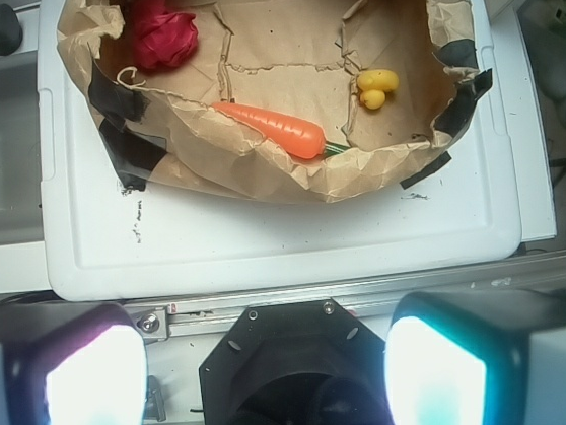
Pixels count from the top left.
> what depth is the spot at pixel [359, 138] at
1. 7.0 cm
2. 28.9 cm
3. 14.2 cm
2.
> Let me know the depth of the spot at pixel [327, 172].
1. 124.5 cm
2. 63.4 cm
3. 16.5 cm
4. 32.3 cm
3.
> which is nearer, the spot at pixel [273, 174] or the duck at [377, 87]
1. the spot at pixel [273, 174]
2. the duck at [377, 87]
1.
> Under 20 cm from the camera, the spot at pixel [145, 224]?
1. No
2. Yes
1.
> What's the range from the camera to the spot at pixel [527, 141]?
1. 15.8 cm
2. 29.7 cm
2.
> Looking at this photo, what's the depth of the spot at pixel [436, 219]?
1. 13.1 cm
2. 28.7 cm
3. 5.9 cm
4. 2.7 cm
2.
> Estimate how far from the lens the spot at pixel [325, 289] is.
1. 50.5 cm
2. 27.8 cm
3. 15.3 cm
4. 8.4 cm
2.
